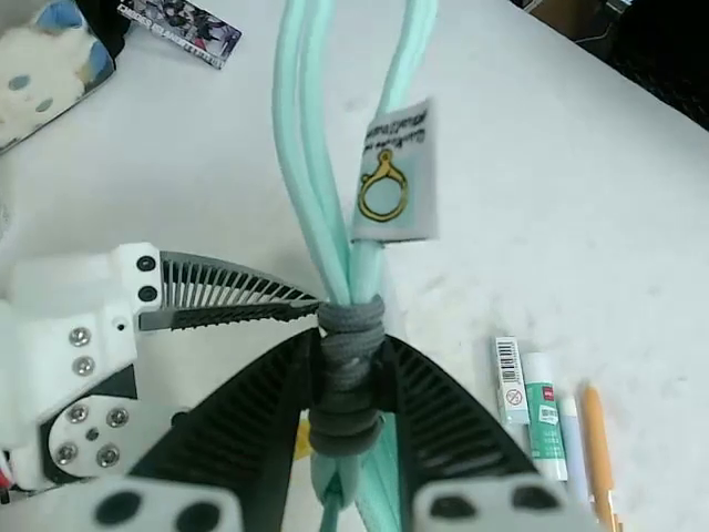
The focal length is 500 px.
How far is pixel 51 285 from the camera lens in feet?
0.475

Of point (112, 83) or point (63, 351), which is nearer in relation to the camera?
point (63, 351)

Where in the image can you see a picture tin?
(43,68)

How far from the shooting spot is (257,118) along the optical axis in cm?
41.1

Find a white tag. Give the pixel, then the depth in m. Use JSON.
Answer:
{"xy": [393, 178], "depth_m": 0.121}

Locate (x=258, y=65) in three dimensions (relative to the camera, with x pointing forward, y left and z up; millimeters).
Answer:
(428, 91, 171)

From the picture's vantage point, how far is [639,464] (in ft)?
1.048

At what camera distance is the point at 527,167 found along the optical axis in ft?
1.290

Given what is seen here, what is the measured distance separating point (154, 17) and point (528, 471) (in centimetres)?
45.9

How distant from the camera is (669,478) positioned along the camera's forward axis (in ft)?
1.038

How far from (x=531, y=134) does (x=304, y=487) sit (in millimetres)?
311

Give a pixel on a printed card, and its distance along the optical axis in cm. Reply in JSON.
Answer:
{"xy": [184, 28], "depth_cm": 42.3}

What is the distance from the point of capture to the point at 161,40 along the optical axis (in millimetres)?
439

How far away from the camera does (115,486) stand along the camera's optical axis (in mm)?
78

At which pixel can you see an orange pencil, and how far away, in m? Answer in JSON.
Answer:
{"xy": [598, 454], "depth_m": 0.317}

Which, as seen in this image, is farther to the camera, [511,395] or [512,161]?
[512,161]

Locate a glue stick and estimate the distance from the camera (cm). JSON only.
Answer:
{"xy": [541, 416], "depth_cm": 31.5}

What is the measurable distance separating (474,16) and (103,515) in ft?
1.551

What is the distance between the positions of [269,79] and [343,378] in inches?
14.11

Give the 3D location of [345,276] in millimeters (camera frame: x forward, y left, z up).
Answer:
(134, 5, -3)

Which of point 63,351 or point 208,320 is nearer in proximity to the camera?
point 63,351

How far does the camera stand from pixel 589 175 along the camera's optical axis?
1.281 ft
